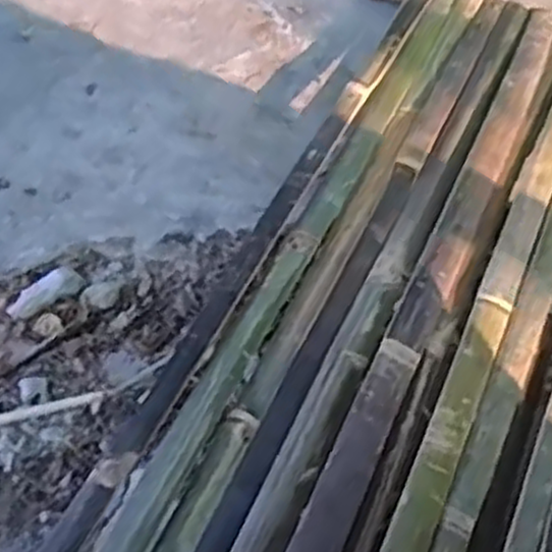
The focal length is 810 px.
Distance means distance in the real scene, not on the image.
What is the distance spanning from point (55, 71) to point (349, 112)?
0.375m

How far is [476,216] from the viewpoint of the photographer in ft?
2.418

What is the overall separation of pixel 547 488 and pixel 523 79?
0.467 m

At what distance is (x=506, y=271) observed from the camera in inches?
28.44

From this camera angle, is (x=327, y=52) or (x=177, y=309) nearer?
(x=177, y=309)

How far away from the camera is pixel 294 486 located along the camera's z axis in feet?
2.000

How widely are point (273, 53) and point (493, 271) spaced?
408mm

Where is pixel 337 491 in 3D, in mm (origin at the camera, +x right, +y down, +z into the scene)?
(46, 157, 600)

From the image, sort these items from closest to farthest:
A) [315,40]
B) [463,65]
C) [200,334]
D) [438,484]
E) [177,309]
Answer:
[438,484]
[200,334]
[177,309]
[463,65]
[315,40]

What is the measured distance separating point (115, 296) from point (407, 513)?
0.357 metres

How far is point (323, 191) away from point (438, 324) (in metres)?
0.186

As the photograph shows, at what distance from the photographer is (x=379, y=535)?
1.979 ft

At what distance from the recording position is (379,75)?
867 mm

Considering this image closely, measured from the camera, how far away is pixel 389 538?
579 mm

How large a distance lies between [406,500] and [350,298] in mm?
185

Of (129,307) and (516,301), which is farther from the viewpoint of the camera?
(129,307)

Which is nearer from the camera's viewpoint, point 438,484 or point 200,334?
point 438,484

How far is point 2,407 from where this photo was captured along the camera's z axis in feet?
2.370

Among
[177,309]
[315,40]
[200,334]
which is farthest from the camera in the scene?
[315,40]

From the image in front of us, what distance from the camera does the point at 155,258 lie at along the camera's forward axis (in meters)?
0.810

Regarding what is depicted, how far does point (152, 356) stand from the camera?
29.61 inches

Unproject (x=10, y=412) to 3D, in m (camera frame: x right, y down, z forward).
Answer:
(-0.229, 0.118, 0.718)

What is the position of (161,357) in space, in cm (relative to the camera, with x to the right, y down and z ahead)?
(-10.5, 7.5, 75.4)
